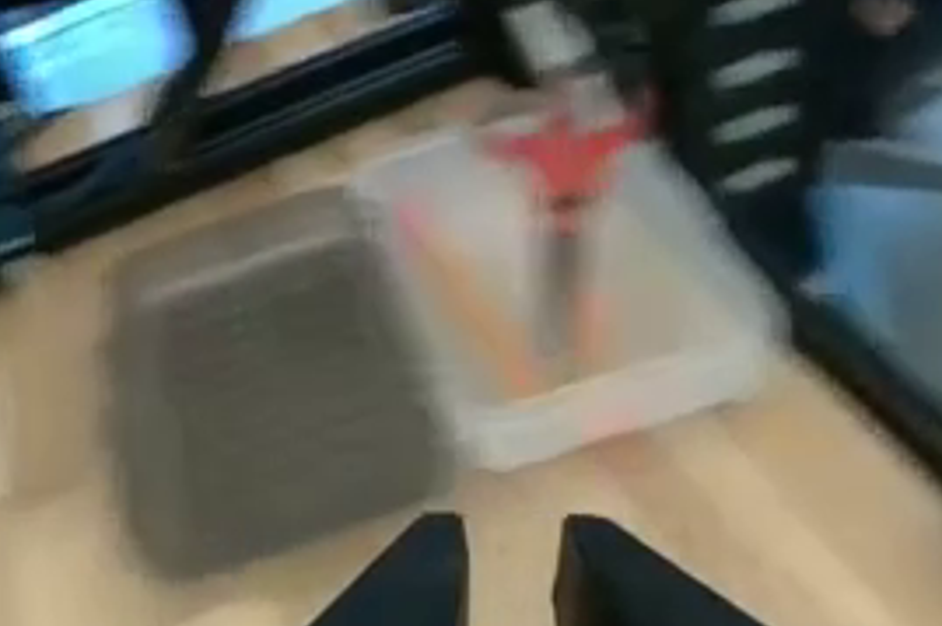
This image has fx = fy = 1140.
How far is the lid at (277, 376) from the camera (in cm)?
53.6
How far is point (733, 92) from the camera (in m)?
0.767
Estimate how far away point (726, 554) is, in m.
0.410
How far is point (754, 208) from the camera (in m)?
0.826
